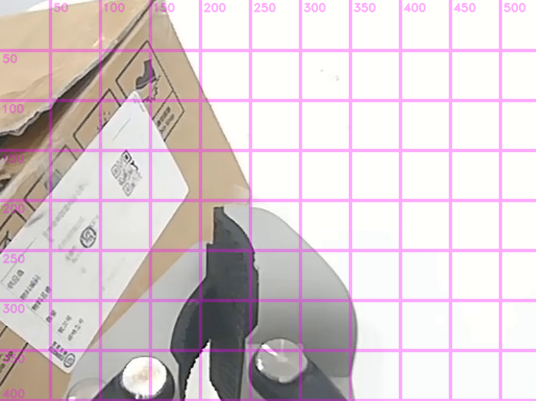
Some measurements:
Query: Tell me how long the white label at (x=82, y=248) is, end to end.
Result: My estimate is 4.9 inches.
